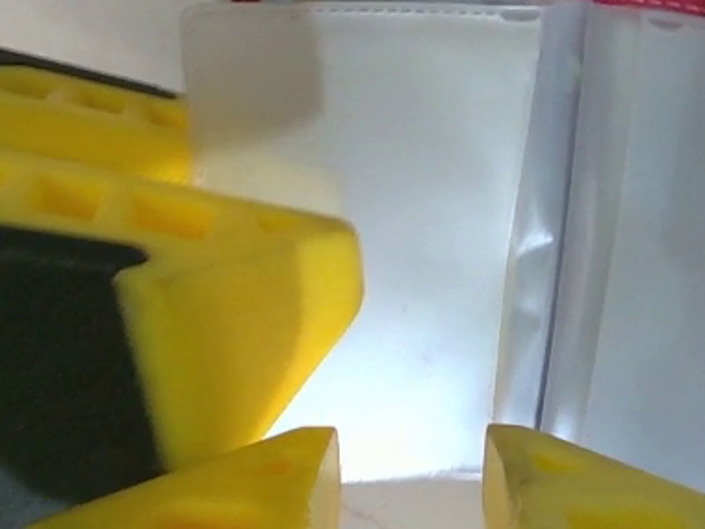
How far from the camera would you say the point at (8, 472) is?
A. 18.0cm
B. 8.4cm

B.

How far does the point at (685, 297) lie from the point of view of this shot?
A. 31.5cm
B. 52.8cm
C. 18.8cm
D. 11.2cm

D.

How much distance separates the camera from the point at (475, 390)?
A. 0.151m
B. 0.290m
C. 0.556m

A.

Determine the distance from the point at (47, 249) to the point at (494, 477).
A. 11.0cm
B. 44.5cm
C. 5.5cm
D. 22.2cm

C.

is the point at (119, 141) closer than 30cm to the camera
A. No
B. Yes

B.

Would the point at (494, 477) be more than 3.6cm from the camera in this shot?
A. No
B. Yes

B.

